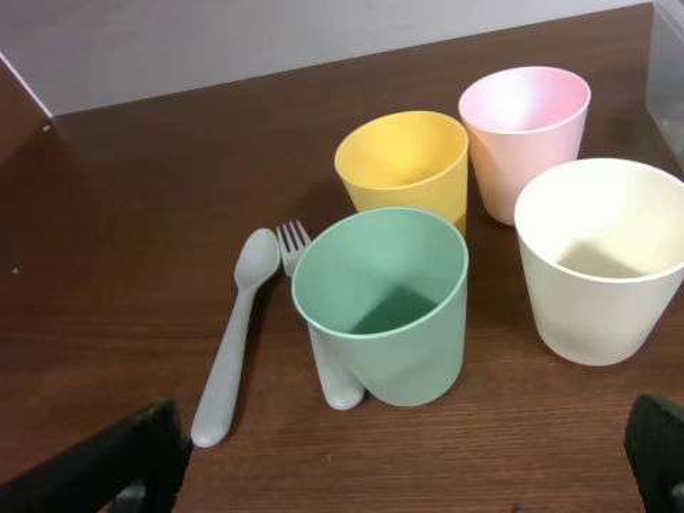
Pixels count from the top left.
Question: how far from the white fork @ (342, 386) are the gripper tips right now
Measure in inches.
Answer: around 6.5 inches

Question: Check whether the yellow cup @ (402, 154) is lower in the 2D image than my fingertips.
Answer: no

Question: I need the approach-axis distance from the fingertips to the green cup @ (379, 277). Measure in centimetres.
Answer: around 15.0 centimetres

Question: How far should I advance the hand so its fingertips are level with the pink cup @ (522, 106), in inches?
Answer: around 9.9 inches

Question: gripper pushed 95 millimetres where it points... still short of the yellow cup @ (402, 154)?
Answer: yes

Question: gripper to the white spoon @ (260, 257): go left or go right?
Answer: left

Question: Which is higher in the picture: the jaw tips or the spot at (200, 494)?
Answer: the jaw tips

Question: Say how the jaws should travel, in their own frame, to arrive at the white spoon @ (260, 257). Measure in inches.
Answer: 4.3 inches to the left / 2.9 inches down / 9.0 inches forward

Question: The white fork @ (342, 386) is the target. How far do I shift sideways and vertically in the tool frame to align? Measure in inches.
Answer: 1.5 inches to the left / 4.0 inches down

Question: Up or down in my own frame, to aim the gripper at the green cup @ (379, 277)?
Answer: down

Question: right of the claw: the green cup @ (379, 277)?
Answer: no

